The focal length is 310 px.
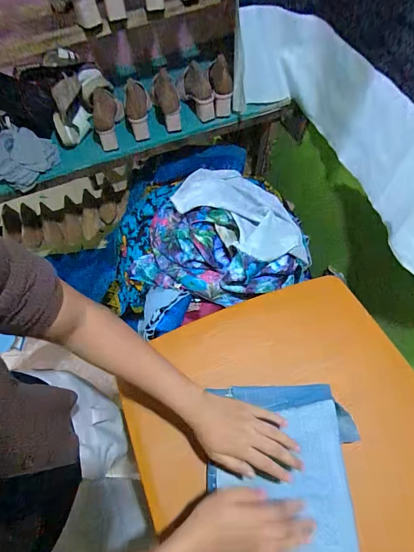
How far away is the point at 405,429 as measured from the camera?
0.728 m

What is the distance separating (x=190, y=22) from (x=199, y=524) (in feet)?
3.943

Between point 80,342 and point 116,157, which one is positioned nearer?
point 80,342

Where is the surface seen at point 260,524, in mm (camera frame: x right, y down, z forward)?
(63, 292, 326)

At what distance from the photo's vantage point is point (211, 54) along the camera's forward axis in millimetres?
1136

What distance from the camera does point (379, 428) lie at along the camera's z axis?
755mm

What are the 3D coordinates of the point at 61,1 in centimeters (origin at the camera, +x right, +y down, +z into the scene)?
(-37.6, -69.2, 86.7)

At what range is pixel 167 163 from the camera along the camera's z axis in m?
1.170

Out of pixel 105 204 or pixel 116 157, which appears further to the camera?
pixel 105 204

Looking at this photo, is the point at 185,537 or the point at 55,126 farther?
the point at 55,126

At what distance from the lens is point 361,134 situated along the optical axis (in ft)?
3.002

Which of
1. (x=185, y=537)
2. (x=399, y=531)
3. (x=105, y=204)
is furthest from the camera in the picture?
(x=105, y=204)

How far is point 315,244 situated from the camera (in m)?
1.253

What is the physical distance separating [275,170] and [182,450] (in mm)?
1019

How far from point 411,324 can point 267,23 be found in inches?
35.94

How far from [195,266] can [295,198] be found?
66.0cm

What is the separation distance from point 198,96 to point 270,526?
3.384ft

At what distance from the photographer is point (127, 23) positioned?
0.884 m

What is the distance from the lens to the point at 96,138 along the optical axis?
3.215 ft

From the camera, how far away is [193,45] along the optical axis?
3.631ft

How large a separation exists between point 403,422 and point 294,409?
48.1 centimetres

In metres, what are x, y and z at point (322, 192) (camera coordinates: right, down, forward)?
(0.402, -0.281, 1.136)

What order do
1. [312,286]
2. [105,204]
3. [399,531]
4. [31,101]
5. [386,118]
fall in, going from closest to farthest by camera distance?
[312,286] < [399,531] < [386,118] < [31,101] < [105,204]
